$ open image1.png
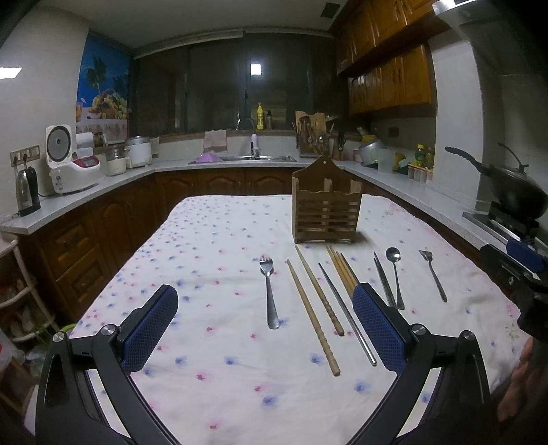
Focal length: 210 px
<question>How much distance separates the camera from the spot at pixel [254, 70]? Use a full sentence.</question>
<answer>From the lens, the spot at pixel [254, 70] is about 174.9 cm away.</answer>
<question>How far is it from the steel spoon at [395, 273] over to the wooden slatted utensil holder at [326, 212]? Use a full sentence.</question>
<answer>The Euclidean distance from the steel spoon at [395, 273] to the wooden slatted utensil holder at [326, 212] measures 19.0 cm.</answer>
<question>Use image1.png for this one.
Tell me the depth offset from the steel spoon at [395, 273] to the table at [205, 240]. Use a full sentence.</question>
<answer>The difference in camera distance, the table at [205, 240] minus the steel spoon at [395, 273], is 12.6 cm.</answer>
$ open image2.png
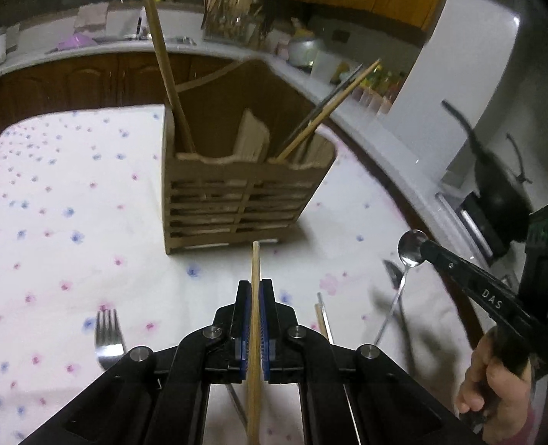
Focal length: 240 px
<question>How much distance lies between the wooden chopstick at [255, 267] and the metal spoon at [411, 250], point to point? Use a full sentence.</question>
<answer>Measured point to point, the wooden chopstick at [255, 267] and the metal spoon at [411, 250] are 16.3 cm apart.</answer>
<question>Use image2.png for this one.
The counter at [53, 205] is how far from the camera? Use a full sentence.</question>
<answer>The counter at [53, 205] has a depth from the camera of 19.1 cm.</answer>
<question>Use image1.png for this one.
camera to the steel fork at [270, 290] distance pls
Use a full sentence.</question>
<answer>The camera sees the steel fork at [270, 290] at a depth of 31.3 cm.</answer>
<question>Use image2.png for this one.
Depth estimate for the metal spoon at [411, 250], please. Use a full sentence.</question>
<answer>Judging by eye, the metal spoon at [411, 250] is 20.3 cm from the camera.</answer>
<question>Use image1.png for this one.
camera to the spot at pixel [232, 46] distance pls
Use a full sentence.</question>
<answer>Looking through the camera, the spot at pixel [232, 46] is about 163.3 cm away.</answer>
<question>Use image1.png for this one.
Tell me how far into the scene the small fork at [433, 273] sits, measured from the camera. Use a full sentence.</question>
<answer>The small fork at [433, 273] appears at a camera distance of 31.5 cm.</answer>
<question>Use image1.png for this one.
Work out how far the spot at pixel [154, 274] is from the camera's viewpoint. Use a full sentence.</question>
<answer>Judging by eye, the spot at pixel [154, 274] is 33.4 cm from the camera.</answer>
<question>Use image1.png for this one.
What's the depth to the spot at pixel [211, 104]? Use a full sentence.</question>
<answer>The distance between the lens and the spot at pixel [211, 104] is 187.6 cm.</answer>
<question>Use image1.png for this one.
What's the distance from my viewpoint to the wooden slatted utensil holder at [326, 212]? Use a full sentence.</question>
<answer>Judging by eye, the wooden slatted utensil holder at [326, 212] is 43.0 cm from the camera.</answer>
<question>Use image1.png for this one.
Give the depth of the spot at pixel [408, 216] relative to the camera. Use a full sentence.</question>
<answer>The distance from the camera to the spot at pixel [408, 216] is 59.6 cm.</answer>
